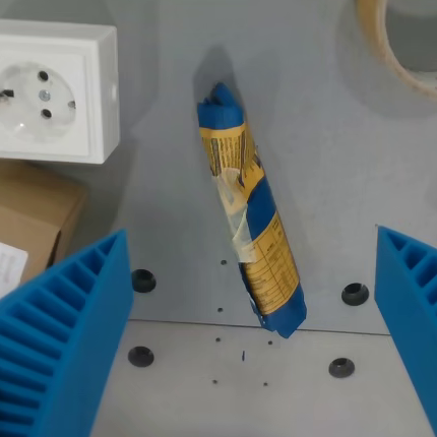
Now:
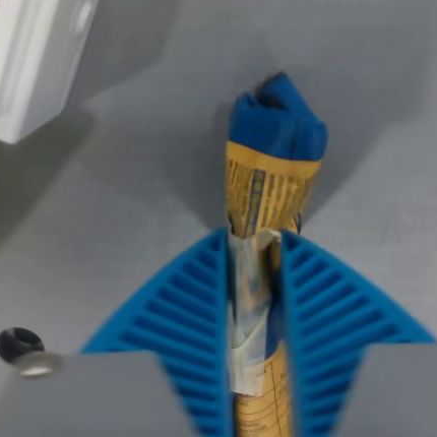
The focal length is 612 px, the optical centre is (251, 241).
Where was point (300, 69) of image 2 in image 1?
[233, 75]
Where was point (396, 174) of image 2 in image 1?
[309, 111]
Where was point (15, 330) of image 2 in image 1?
[137, 272]
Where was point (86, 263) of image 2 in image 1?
[160, 221]
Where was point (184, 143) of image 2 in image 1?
[187, 136]
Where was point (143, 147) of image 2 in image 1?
[167, 146]
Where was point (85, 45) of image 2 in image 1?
[120, 103]
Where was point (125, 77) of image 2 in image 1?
[145, 112]
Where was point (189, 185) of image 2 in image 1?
[199, 158]
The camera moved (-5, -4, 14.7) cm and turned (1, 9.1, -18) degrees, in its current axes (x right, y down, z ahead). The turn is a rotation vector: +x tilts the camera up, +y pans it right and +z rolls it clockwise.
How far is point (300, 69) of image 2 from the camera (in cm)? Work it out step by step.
Match in image 1: (233, 75)
Lens distortion: small
Without the rotation = (233, 75) rotated by (-1, -9.1, 18) degrees = (188, 72)
Disparity in x = 188 - 300 = -112 px
Pixels from centre = 188 - 251 = -63 px
Depth = (focal length · move right - pixels from centre · move ahead) / disparity = (612 · (-5) - (-63) · 14.7) / (-112) = (-3060 - (-926.1)) / (-112) = -2133.9 / (-112) = 19.1 cm
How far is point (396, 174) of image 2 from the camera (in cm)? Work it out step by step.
Match in image 1: (309, 111)
Lens distortion: small
Without the rotation = (309, 111) rotated by (-1, -9.1, 18) degrees = (248, 132)
Disparity in x = 248 - 396 = -148 px
Pixels from centre = 248 - 251 = -3 px
Depth = (focal length · move right - pixels from centre · move ahead) / disparity = (612 · (-5) - (-3) · 14.7) / (-148) = (-3060 - (-44.1)) / (-148) = -3015.9 / (-148) = 20.4 cm
